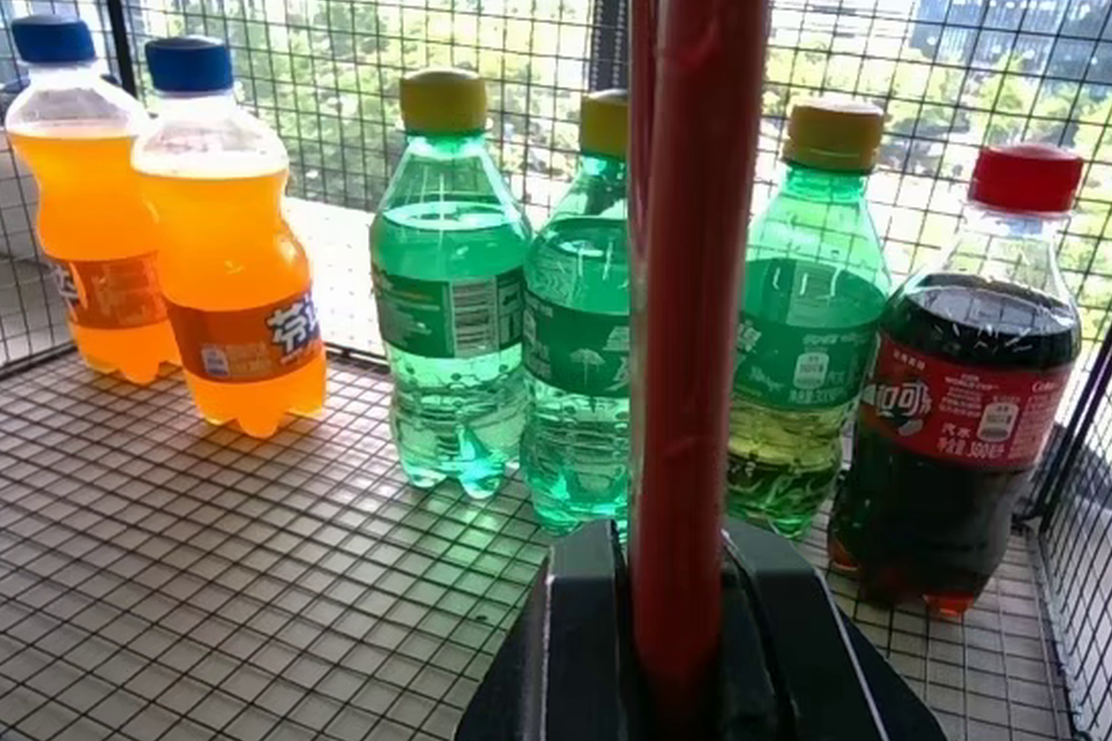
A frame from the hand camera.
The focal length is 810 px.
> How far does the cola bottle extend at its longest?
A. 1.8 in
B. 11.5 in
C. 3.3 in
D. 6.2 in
D
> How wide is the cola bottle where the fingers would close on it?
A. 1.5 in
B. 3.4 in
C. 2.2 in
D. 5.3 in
C
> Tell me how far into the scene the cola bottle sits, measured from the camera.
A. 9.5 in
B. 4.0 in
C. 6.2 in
A
